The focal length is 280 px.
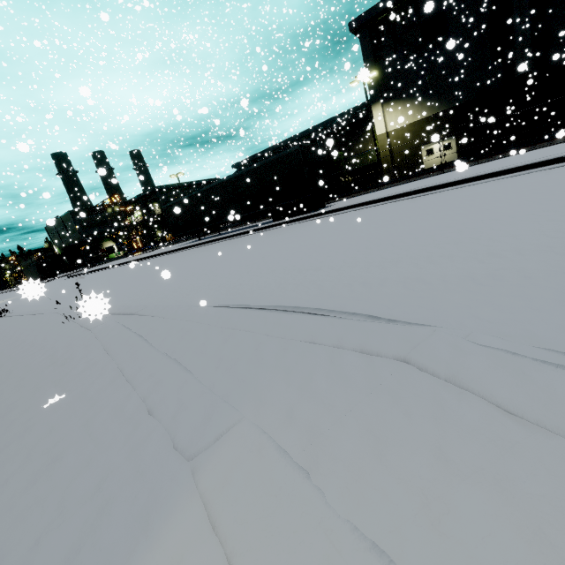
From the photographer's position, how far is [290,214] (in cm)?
1727

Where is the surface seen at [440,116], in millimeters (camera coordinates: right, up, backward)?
(15305, 16077, -27438)

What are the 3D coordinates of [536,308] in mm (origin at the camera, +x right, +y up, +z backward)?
(1835, -188, -2043)

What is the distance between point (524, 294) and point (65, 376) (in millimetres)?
4076

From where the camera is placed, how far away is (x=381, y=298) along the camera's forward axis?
2.94 metres

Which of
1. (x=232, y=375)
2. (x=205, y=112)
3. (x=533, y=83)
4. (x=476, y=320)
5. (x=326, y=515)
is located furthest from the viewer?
(x=533, y=83)

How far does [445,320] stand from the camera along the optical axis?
2209 mm

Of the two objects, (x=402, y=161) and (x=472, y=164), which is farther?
(x=402, y=161)

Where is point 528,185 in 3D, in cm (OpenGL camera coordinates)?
(576, 226, -661)

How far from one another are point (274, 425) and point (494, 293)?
222 cm

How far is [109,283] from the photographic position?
13.4 metres

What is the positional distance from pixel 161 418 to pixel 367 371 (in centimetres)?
118

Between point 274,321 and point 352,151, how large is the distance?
123 ft

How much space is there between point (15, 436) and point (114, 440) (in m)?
0.91

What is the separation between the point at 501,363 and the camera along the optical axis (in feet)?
4.03

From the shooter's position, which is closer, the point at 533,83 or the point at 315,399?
the point at 315,399

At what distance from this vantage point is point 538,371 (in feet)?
3.74

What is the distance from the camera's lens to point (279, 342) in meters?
2.10

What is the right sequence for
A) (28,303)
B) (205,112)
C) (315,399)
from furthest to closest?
(28,303), (205,112), (315,399)

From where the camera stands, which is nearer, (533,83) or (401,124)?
(533,83)

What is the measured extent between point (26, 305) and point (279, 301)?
17.8 metres

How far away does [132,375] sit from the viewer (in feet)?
7.33

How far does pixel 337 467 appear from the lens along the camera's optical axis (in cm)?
104
